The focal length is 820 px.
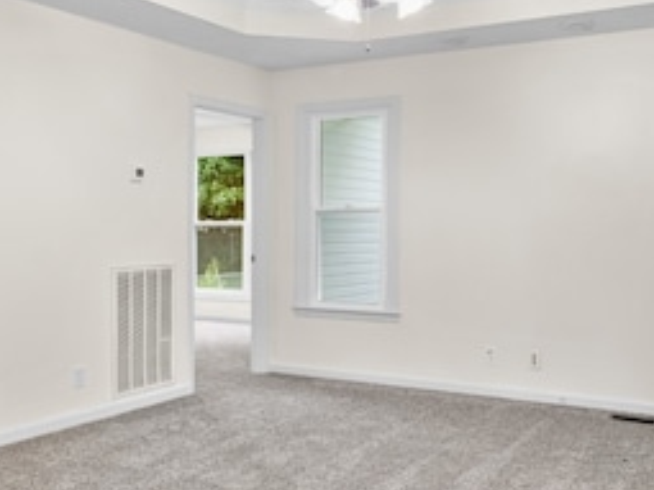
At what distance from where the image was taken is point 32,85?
455 centimetres

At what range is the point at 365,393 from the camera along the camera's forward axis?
561cm

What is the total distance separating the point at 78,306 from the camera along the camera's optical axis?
4.84m

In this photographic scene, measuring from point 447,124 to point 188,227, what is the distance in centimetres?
192

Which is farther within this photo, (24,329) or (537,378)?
(537,378)

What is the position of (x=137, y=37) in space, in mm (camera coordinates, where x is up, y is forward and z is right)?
(1302, 5176, -1189)

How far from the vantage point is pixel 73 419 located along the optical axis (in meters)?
4.76

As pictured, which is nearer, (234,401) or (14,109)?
(14,109)

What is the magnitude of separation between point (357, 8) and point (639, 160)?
7.55 ft

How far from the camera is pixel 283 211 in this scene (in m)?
6.38

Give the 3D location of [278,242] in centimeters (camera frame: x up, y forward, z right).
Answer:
(2, 641, -38)

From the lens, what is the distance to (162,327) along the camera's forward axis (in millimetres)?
5390

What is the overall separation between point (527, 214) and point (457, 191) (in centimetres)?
52

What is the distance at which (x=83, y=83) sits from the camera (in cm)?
484

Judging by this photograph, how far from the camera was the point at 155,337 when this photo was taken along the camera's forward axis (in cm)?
533

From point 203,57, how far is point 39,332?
223 cm

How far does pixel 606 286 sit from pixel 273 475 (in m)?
2.53

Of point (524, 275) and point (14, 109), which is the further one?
point (524, 275)

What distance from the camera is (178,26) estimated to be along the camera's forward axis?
5005 mm

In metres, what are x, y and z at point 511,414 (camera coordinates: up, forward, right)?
(-1.04, 4.98, 1.14)

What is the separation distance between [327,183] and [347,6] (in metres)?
2.74
